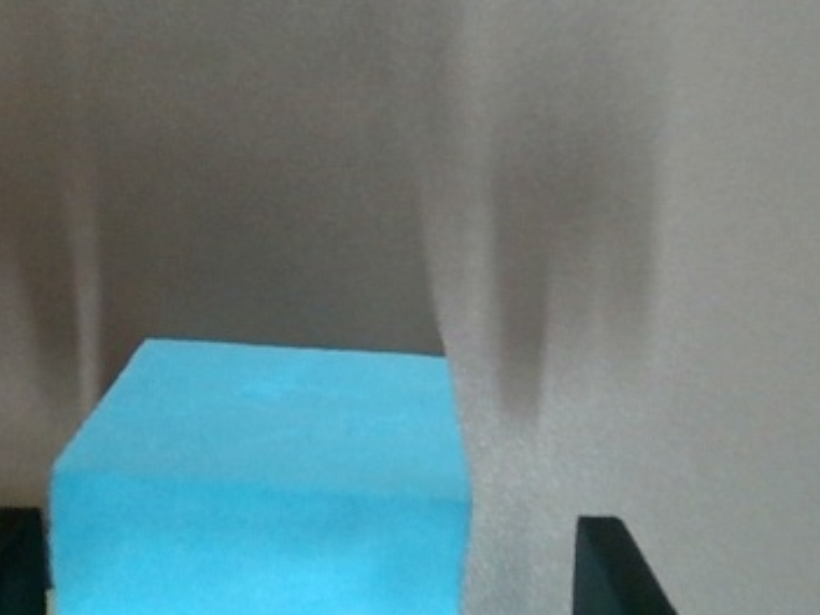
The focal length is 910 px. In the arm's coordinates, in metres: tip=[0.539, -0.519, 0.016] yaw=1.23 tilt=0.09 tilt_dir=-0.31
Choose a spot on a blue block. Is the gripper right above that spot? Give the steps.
Blue block: pixel (262, 548)
Going straight down, the gripper lands at: (311, 563)
Offset right in the image: about -0.004 m
Offset up in the image: about 0.023 m
Image right, in the arm's axes = (cos(yaw), sin(yaw)) = (cos(1.23), sin(1.23)) = (0.334, 0.942)
Image up, in the arm's axes = (-sin(yaw), cos(yaw)) = (-0.942, 0.334)
Move = offset right * image right + offset up * image up = -0.004 * (0.334, 0.942) + 0.023 * (-0.942, 0.334) = (-0.023, 0.004) m
Goal = tip + move = (0.539, -0.519) + (-0.023, 0.004) = (0.516, -0.515) m
Length of the move = sqrt((-0.023)^2 + 0.004^2) = 0.023 m
Lined up (within 0.02 m)? 0.023 >= 0.02, so no
